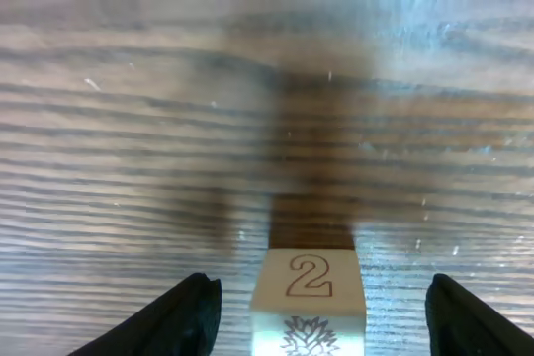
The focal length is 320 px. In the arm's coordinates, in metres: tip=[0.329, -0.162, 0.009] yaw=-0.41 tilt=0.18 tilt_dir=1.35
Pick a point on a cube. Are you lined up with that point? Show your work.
Cube: pixel (309, 298)
Going straight down, the gripper lands at: (308, 292)
Offset right in the picture: about 0.001 m
Offset up in the picture: about 0.005 m
Picture right, in the arm's axes = (cos(yaw), sin(yaw)) = (cos(-0.41), sin(-0.41)) = (0.917, -0.399)
Picture up, in the arm's axes = (-sin(yaw), cos(yaw)) = (0.399, 0.917)
Move = offset right * picture right + offset up * picture up = 0.001 * (0.917, -0.399) + 0.005 * (0.399, 0.917) = (0.003, 0.004) m
Goal = tip + move = (0.329, -0.162) + (0.003, 0.004) = (0.332, -0.158) m
Length of the move = sqrt(0.003^2 + 0.004^2) = 0.005 m
Lined up (within 0.02 m)? 0.005 < 0.02, so yes
